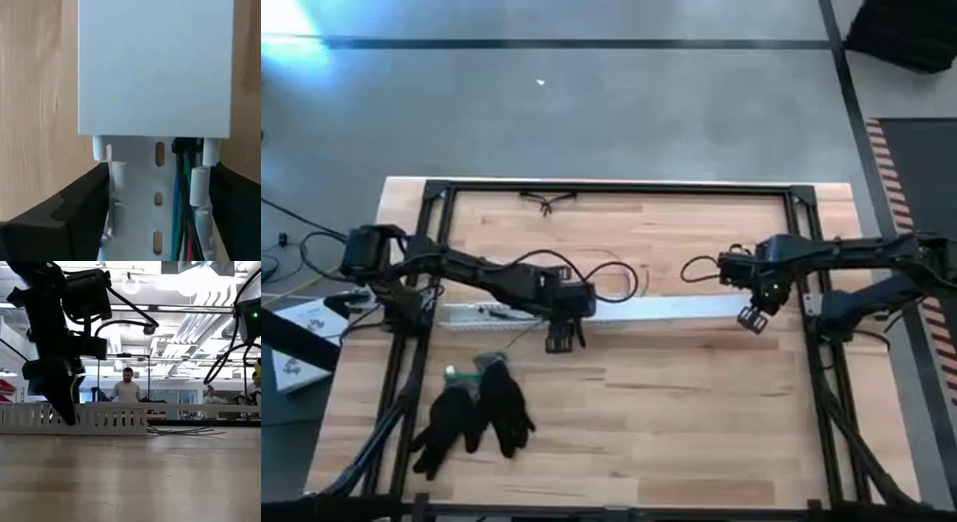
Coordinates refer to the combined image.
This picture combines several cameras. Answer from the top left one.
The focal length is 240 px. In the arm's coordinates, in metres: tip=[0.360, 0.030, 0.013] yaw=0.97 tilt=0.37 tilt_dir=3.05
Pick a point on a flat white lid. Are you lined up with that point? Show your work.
Flat white lid: pixel (154, 65)
Spot straight below the gripper: (157, 173)
Error right in the image ≈ 0.003 m
Error up in the image ≈ 0.041 m
Image right, in the arm's axes = (cos(yaw), sin(yaw)) = (cos(0.97), sin(0.97)) = (0.565, 0.825)
Image up, in the arm's axes = (-sin(yaw), cos(yaw)) = (-0.825, 0.565)
Move = error right · image right + error up · image up = 0.003 · (0.565, 0.825) + 0.041 · (-0.825, 0.565) = (-0.032, 0.026) m
Goal = tip + move = (0.360, 0.030) + (-0.032, 0.026) = (0.328, 0.056) m
Distance to move = √((-0.032)² + 0.026²) = 0.041 m
Lined up (within 0.02 m)? 0.041 ≥ 0.02, so no
